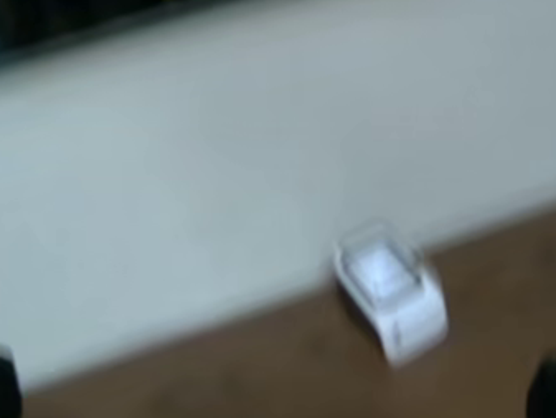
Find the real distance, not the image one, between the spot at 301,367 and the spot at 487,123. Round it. 38 centimeters
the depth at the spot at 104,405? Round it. 64 centimeters
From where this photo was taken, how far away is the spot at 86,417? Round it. 63 centimeters
